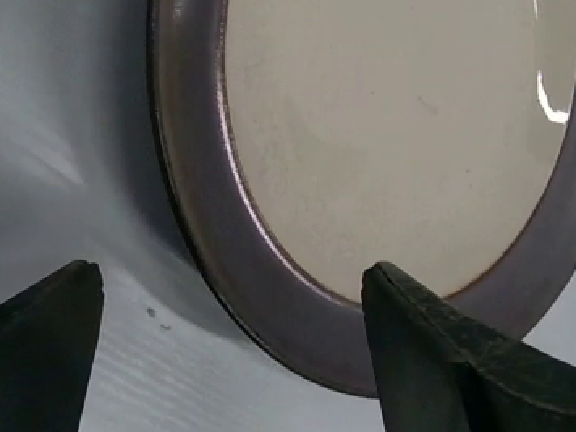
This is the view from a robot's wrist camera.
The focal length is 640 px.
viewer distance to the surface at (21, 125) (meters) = 0.152
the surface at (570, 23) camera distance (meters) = 0.259
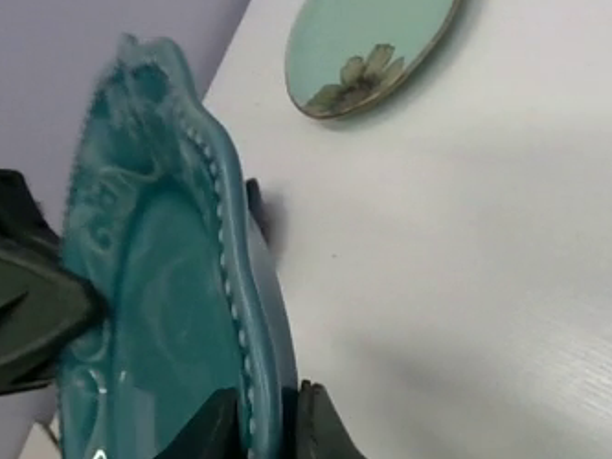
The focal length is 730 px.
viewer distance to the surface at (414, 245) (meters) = 0.505
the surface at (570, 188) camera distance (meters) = 0.430
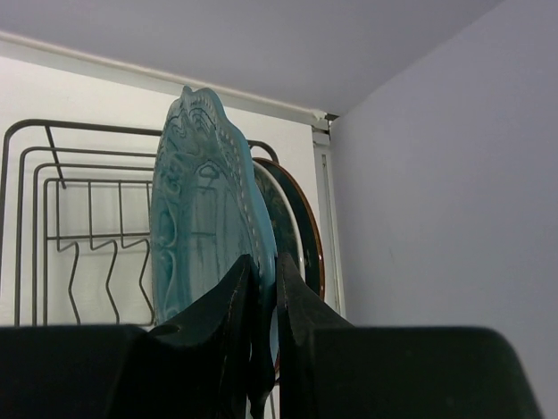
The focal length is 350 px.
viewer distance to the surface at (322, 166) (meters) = 0.601
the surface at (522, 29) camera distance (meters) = 0.373
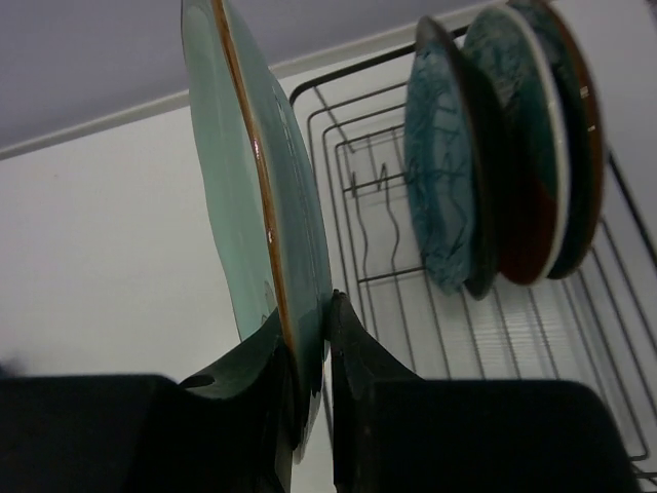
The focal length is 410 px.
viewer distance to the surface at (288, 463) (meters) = 0.101
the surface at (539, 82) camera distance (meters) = 0.243
